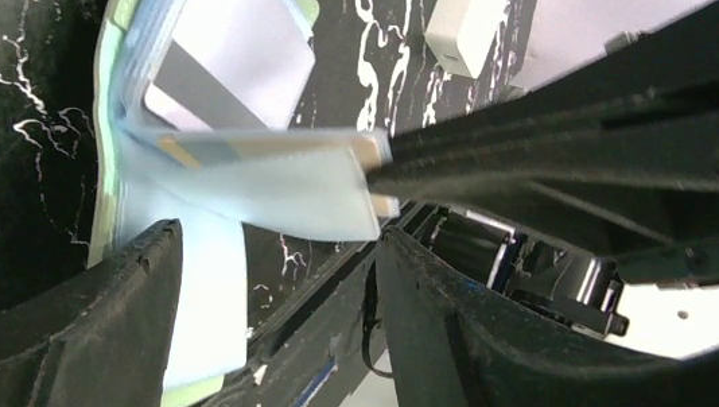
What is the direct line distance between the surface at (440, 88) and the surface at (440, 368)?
0.35 meters
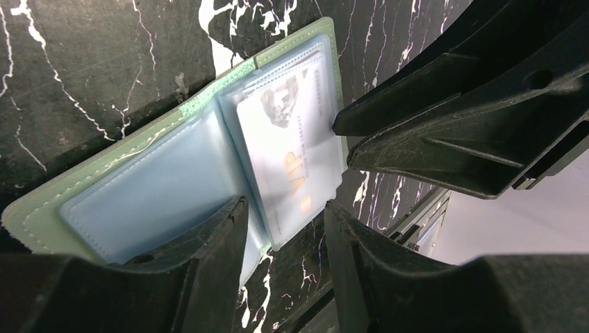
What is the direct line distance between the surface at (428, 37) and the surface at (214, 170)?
0.27 meters
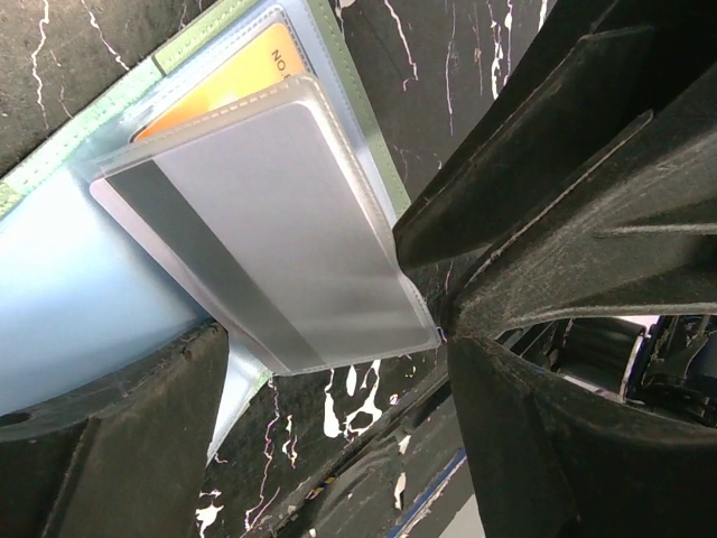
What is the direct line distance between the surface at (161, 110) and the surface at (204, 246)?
0.03 meters
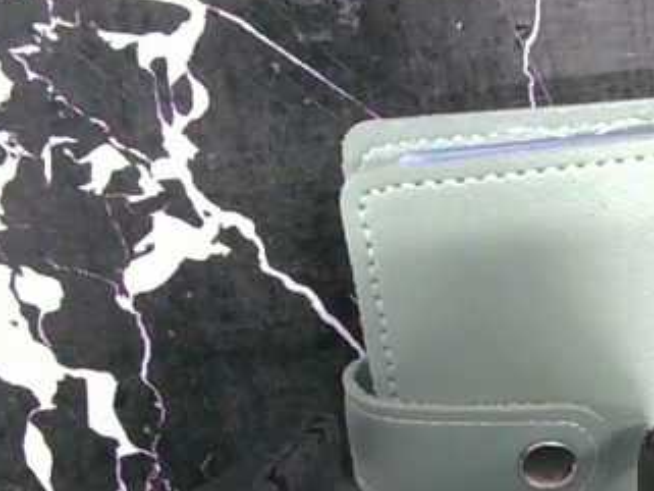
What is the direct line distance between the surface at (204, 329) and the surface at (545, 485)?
0.07 meters
